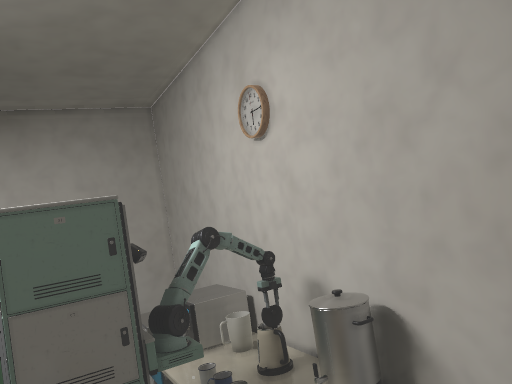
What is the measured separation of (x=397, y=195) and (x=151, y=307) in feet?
10.288

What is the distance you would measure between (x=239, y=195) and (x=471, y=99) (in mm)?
1666

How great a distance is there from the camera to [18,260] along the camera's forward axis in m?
1.249

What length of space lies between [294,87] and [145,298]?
9.240 ft

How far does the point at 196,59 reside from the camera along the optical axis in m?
3.054

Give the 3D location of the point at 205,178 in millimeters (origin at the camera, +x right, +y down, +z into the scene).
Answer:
(-388, -104, 3177)

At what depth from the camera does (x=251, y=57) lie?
7.715 ft

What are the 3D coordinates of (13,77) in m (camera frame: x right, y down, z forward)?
(-1.738, -0.821, 2.959)

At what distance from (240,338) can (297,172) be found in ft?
3.345

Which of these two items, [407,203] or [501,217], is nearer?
[501,217]

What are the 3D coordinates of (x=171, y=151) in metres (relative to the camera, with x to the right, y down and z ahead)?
(-0.784, -0.376, 3.830)

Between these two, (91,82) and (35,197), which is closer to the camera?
(91,82)

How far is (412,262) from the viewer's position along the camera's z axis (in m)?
1.513

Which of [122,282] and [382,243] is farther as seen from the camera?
[382,243]

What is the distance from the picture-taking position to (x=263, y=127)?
227.5 cm

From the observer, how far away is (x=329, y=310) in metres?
1.514

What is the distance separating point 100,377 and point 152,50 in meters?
2.228

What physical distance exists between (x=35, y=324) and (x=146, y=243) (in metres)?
2.854

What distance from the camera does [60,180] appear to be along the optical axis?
377.5 cm

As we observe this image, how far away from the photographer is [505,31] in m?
1.135

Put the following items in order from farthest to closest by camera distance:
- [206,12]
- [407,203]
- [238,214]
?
[238,214]
[206,12]
[407,203]

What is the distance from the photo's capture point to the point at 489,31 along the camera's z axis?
117.3cm

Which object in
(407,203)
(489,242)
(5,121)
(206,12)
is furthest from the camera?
(5,121)
